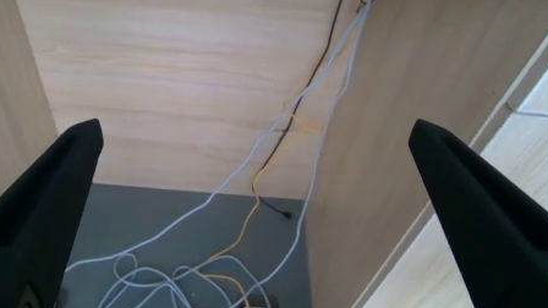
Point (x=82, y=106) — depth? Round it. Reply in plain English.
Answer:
Point (x=82, y=106) lies at roughly 96 centimeters from the camera.
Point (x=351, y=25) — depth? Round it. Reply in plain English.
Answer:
Point (x=351, y=25) lies at roughly 77 centimeters from the camera.
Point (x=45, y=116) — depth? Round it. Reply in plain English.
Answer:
Point (x=45, y=116) lies at roughly 92 centimeters from the camera.
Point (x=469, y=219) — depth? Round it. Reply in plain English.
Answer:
Point (x=469, y=219) lies at roughly 11 centimeters from the camera.
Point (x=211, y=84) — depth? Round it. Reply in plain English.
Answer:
Point (x=211, y=84) lies at roughly 92 centimeters from the camera.
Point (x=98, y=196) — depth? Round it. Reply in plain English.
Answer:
Point (x=98, y=196) lies at roughly 112 centimeters from the camera.
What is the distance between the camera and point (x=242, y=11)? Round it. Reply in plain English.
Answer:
The distance between the lens and point (x=242, y=11) is 80 centimeters.
